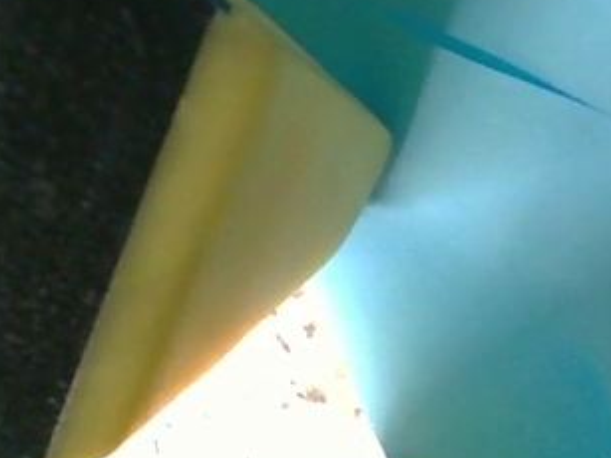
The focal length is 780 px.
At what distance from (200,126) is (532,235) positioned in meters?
0.043

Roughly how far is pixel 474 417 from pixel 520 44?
0.043 m

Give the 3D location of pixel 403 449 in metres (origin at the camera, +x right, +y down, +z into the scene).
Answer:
(0.012, 0.028, 0.097)

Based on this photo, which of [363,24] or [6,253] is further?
[363,24]

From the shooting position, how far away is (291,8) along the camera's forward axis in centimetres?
8.2

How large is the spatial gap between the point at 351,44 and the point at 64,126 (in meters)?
0.043

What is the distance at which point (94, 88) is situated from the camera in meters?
0.041

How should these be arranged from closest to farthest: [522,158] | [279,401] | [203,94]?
[203,94] → [522,158] → [279,401]

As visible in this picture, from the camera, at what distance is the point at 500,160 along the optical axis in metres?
0.075

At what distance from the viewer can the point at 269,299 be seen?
6.9cm

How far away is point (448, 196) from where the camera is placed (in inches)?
3.14

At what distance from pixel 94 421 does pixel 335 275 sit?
0.142 ft

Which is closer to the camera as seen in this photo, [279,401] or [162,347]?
[162,347]

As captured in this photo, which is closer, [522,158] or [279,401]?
[522,158]

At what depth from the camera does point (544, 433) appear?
0.276ft

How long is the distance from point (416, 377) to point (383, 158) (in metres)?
0.028

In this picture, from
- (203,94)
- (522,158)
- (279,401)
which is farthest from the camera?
(279,401)

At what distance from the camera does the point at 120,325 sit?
0.050m

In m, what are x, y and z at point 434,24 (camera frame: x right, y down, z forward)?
(0.012, -0.019, 0.073)

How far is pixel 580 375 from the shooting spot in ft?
0.259

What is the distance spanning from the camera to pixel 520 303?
3.14 inches

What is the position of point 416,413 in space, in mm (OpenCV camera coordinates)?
(14, 22, 94)
